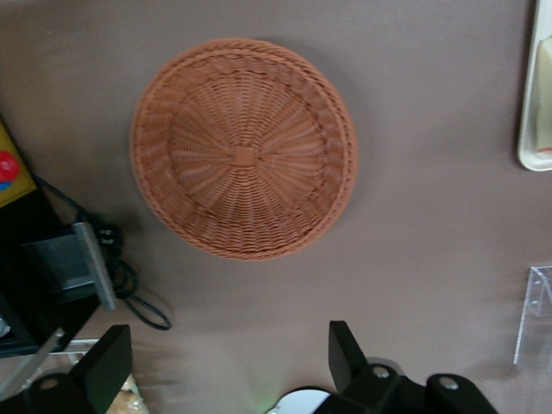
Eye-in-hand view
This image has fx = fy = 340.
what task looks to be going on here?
unclear, maybe tabletop pick and place

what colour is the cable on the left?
black

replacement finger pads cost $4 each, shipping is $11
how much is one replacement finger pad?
$4

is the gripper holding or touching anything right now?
no, nothing

How far back from the lens is the tray at <530, 146> (metres)? Just the number.
0.455

